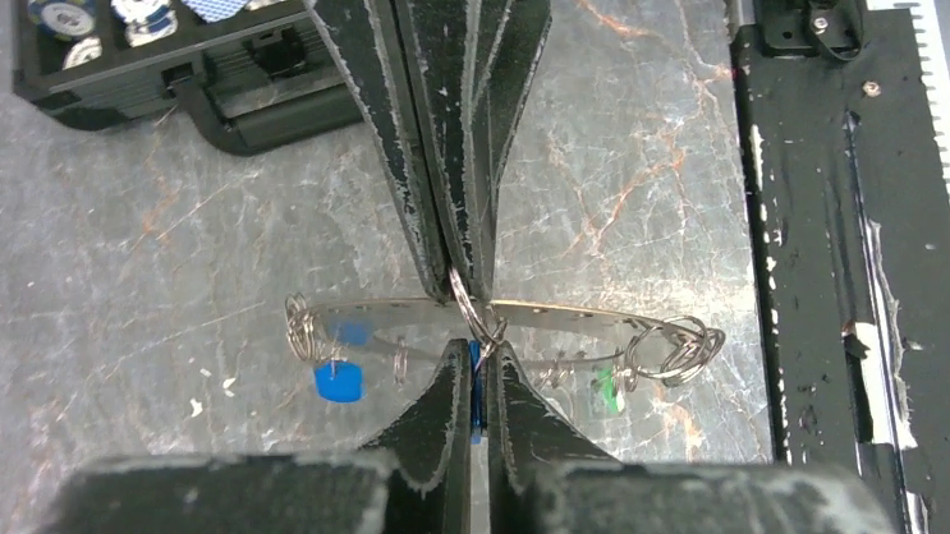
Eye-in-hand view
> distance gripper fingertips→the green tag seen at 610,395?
20.0 cm in a straight line.
